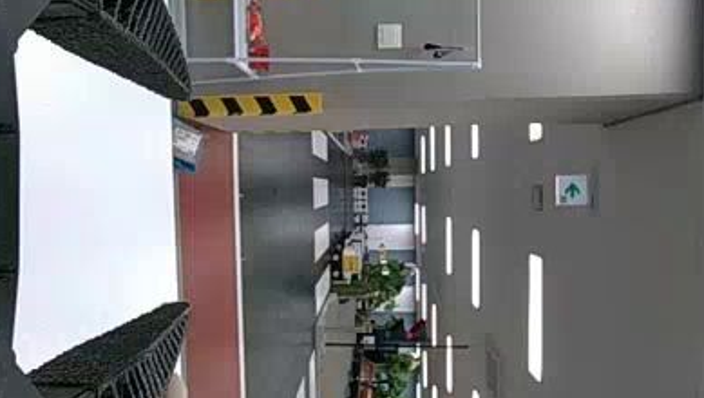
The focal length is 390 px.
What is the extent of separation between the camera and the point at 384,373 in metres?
10.826

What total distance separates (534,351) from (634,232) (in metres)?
2.041

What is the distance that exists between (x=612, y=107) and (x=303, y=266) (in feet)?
14.447

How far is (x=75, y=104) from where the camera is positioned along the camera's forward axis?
0.373m

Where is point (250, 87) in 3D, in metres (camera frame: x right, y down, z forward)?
(-0.538, -0.590, 2.073)

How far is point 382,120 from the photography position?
2.487 meters

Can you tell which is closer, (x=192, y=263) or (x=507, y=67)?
(x=507, y=67)

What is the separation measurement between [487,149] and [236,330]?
4.320 metres

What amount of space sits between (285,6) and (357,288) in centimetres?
710.3

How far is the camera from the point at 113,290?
419mm

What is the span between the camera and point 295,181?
17.556ft

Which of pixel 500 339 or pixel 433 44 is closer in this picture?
pixel 433 44

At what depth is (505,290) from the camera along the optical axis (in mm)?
4971

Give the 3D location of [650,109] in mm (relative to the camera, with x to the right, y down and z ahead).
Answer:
(1680, -504, 2204)

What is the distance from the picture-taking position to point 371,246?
873.3cm

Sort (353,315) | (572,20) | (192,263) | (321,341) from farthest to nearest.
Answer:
(353,315) → (321,341) → (192,263) → (572,20)

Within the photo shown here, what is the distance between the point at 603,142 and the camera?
2775mm

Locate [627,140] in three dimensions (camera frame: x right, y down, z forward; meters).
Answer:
(1.769, -0.378, 2.520)

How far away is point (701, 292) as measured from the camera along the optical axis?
1969mm

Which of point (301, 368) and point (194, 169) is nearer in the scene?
point (194, 169)

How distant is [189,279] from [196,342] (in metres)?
0.407

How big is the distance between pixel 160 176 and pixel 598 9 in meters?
2.257

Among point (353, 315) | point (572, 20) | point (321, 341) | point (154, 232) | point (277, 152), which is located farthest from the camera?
point (353, 315)
